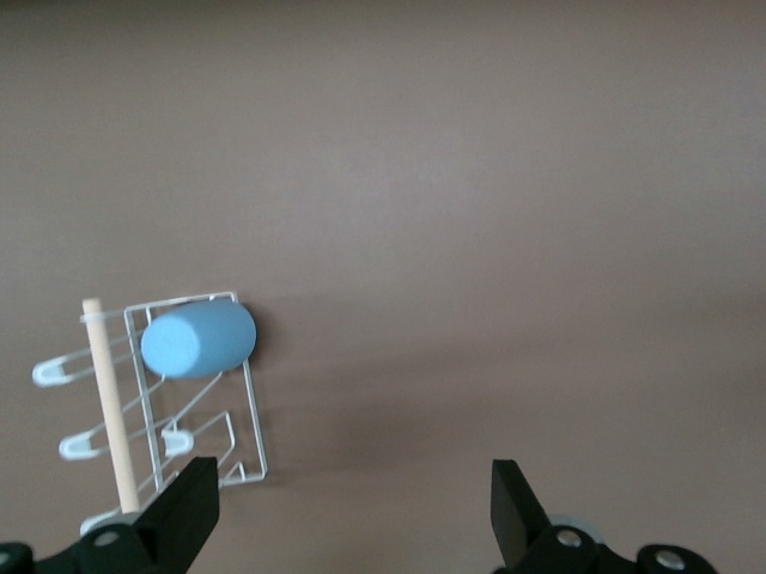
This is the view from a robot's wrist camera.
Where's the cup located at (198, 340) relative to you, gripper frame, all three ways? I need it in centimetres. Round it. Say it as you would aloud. Fifteen centimetres to the left, zero centimetres up, twenty-three centimetres forward
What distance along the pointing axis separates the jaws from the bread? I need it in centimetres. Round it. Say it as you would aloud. Bread not visible
